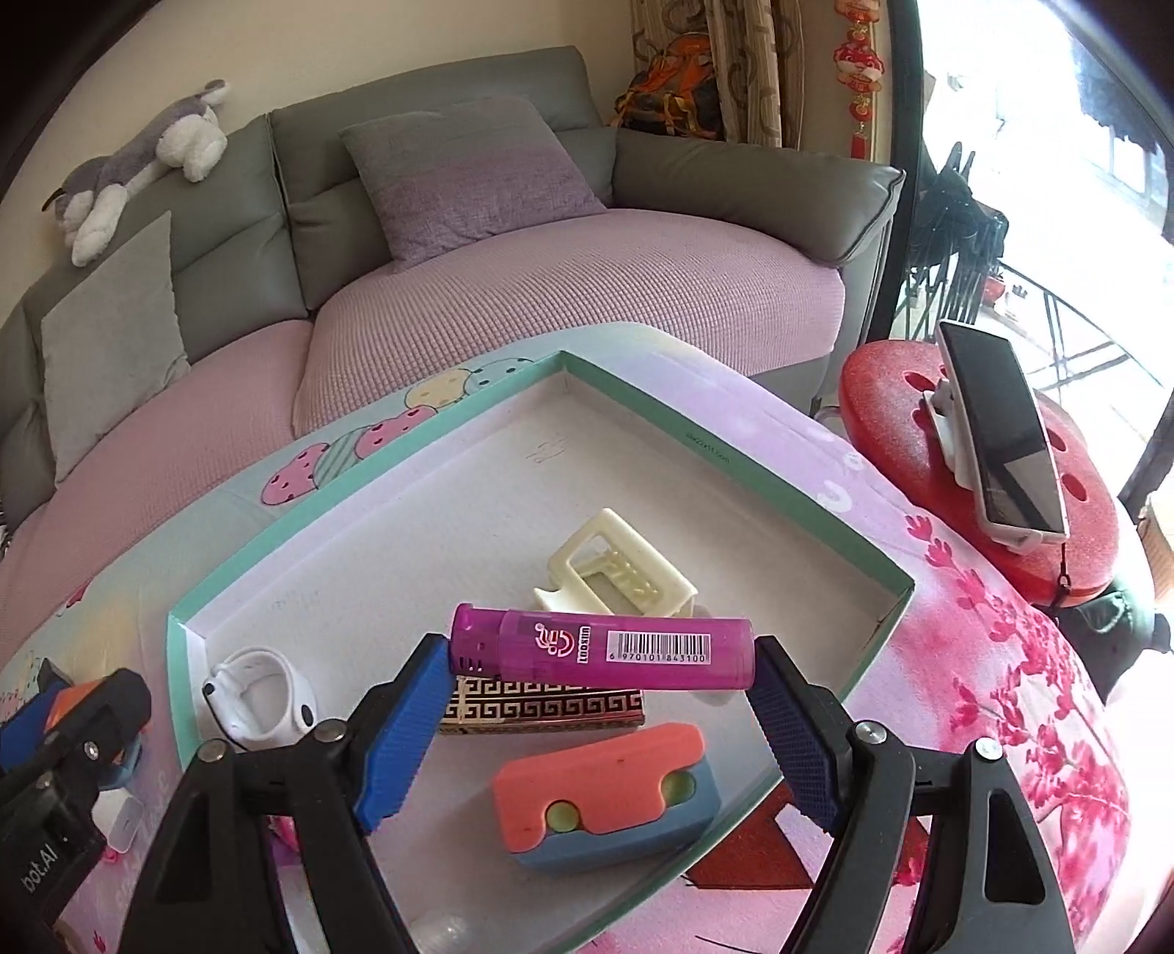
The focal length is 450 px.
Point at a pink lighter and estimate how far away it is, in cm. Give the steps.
Pixel: (588, 650)
Edge pixels: (600, 688), (604, 616)
Span in pixels = √((604 - 600)² + (688 - 616)²) = 72 px
True span ≈ 1.9 cm
Depth = focal length · true span / span in pixels = 450 · 1.9 / 72 = 11.9 cm
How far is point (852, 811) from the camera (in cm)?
5.3
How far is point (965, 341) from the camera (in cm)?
22.2
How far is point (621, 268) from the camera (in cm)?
48.5
